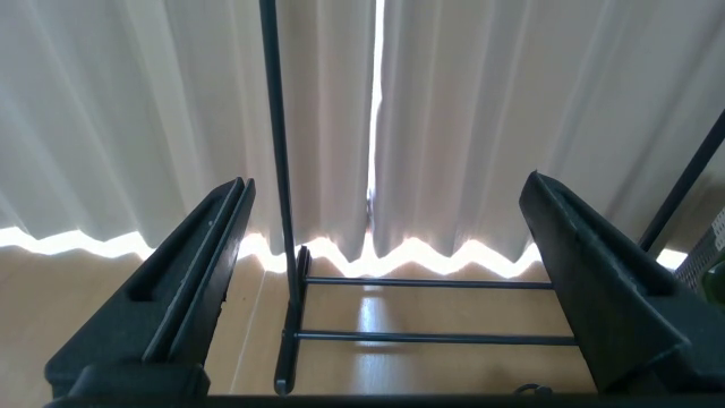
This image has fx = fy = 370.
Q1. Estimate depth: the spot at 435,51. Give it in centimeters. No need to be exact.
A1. Seen from the camera, the spot at 435,51 lies at a depth of 70 centimeters.

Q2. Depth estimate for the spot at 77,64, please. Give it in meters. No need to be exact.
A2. The spot at 77,64 lies at roughly 0.72 meters from the camera.

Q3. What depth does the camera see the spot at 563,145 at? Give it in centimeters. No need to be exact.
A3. The z-distance from the camera to the spot at 563,145 is 80 centimeters.

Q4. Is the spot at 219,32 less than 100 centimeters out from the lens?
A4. Yes.

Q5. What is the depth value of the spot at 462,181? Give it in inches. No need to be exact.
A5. Looking through the camera, the spot at 462,181 is about 34 inches away.

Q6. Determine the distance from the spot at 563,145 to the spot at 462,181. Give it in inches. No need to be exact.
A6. Measured point to point, the spot at 563,145 and the spot at 462,181 are 9 inches apart.

